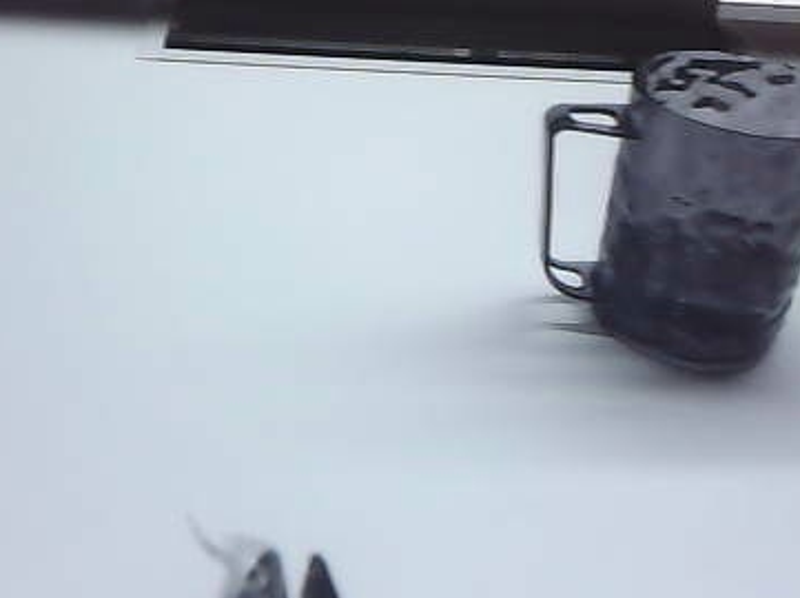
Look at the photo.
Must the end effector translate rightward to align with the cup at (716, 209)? yes
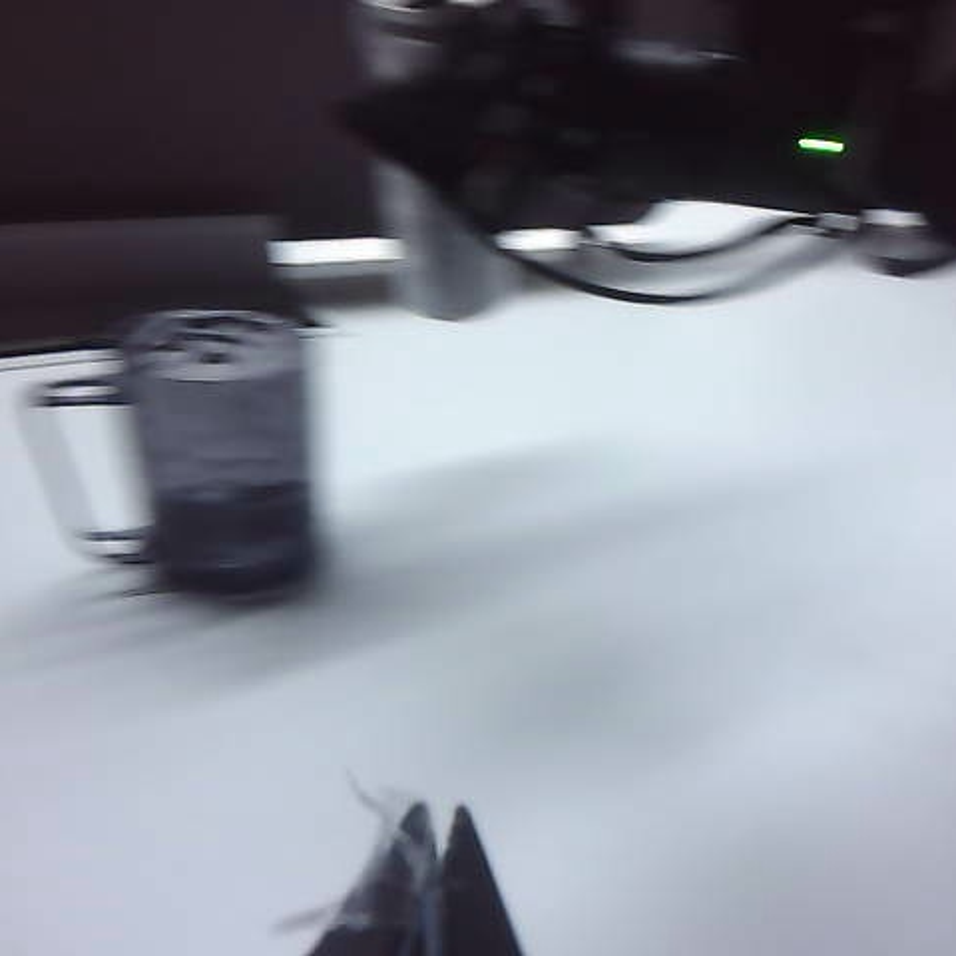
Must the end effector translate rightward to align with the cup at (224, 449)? no
